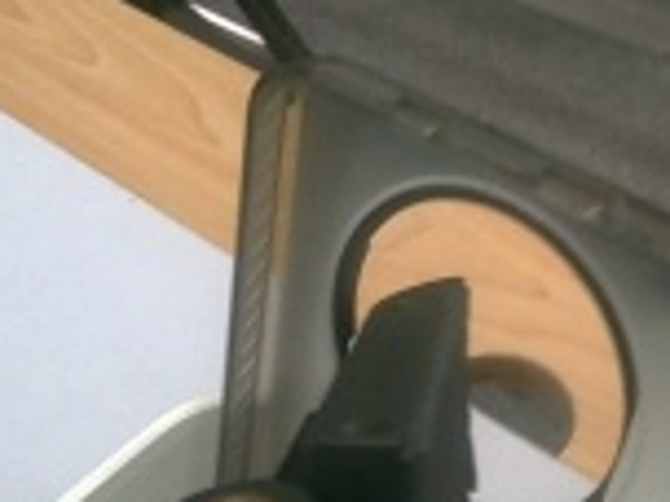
Looking at this photo, what's the depth of the surface at (579, 103)?
Answer: Approximately 147.9 cm.
i need the depth for the surface at (178, 231)
Answer: About 35.2 cm.
Guess how far the surface at (182, 209) is from the lens.
Answer: I'd estimate 39.5 cm.
What's the straight distance from the surface at (182, 209) over to the surface at (579, 103)?
Answer: approx 118.9 cm
From this vantage point, how far off is the surface at (204, 231)?
Answer: Somewhere near 38.5 cm.
Along the viewing direction, how far away is the surface at (359, 50)?
Answer: Estimated at 161.2 cm.
Does the surface at (632, 103) appear deeper in the image than the surface at (262, 200)? Return a boolean.
Answer: true
